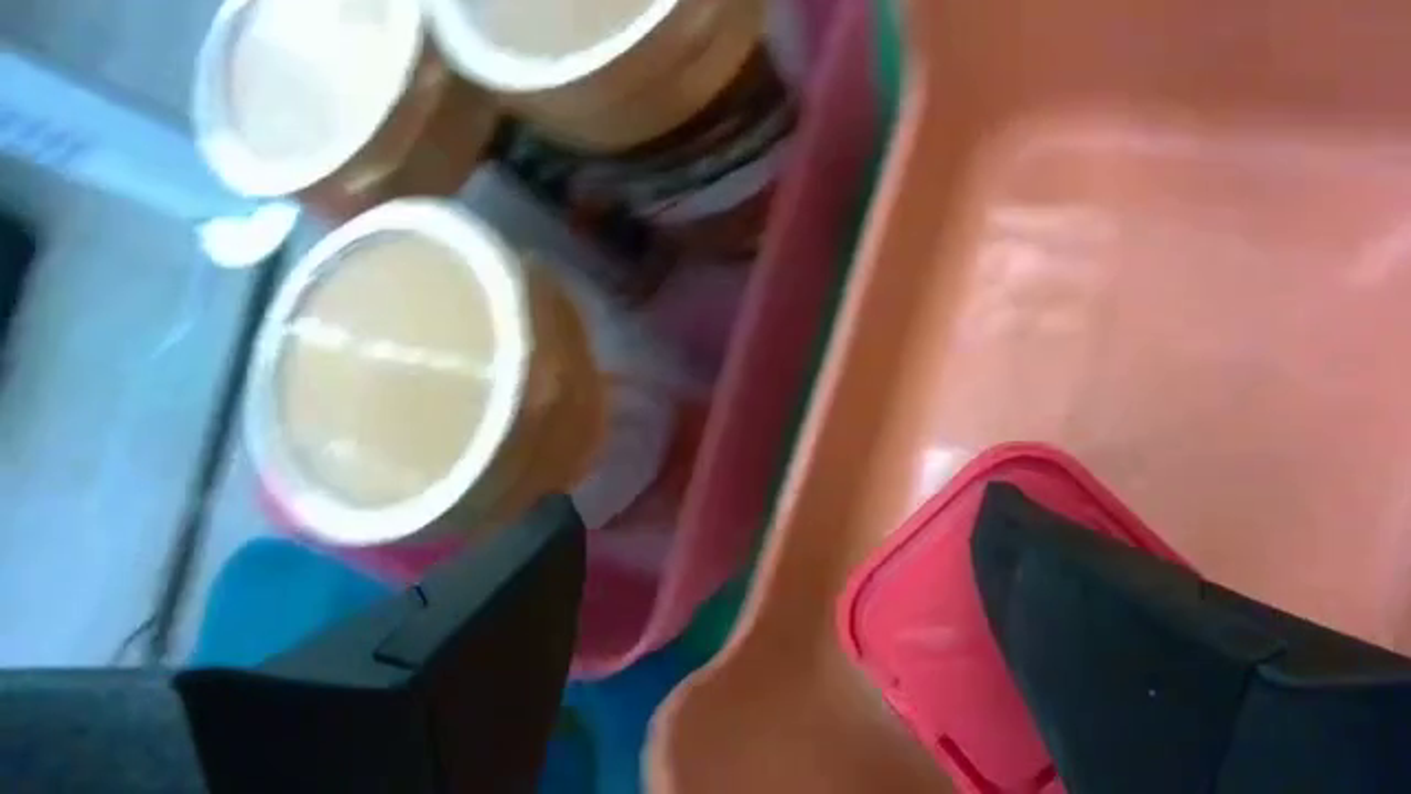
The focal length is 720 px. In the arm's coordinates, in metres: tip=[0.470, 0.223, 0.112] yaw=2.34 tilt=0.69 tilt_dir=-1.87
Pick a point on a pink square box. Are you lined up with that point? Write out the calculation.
Pink square box: pixel (962, 578)
Spot straight below the gripper: (866, 549)
Error right in the image ≈ 0.026 m
Error up in the image ≈ -0.007 m
Image right, in the arm's axes = (cos(yaw), sin(yaw)) = (cos(2.34), sin(2.34)) = (-0.696, 0.718)
Image up, in the arm's axes = (-sin(yaw), cos(yaw)) = (-0.718, -0.696)
Move = error right * image right + error up * image up = 0.026 * (-0.696, 0.718) + (-0.007) * (-0.718, -0.696) = (-0.013, 0.024) m
Target = tip + move = (0.470, 0.223) + (-0.013, 0.024) = (0.457, 0.247) m
Length of the move = sqrt((-0.013)^2 + 0.024^2) = 0.027 m
Lined up (within 0.02 m)? 0.027 >= 0.02, so no
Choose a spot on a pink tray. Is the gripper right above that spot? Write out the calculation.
Pink tray: pixel (772, 331)
Spot straight below the gripper: (866, 549)
Error right in the image ≈ -0.007 m
Error up in the image ≈ 0.042 m
Image right, in the arm's axes = (cos(yaw), sin(yaw)) = (cos(2.34), sin(2.34)) = (-0.696, 0.718)
Image up, in the arm's axes = (-sin(yaw), cos(yaw)) = (-0.718, -0.696)
Move = error right * image right + error up * image up = -0.007 * (-0.696, 0.718) + 0.042 * (-0.718, -0.696) = (-0.025, -0.034) m
Target = tip + move = (0.470, 0.223) + (-0.025, -0.034) = (0.445, 0.189) m
Length of the move = sqrt((-0.025)^2 + (-0.034)^2) = 0.042 m
Lined up (within 0.02 m)? 0.042 >= 0.02, so no
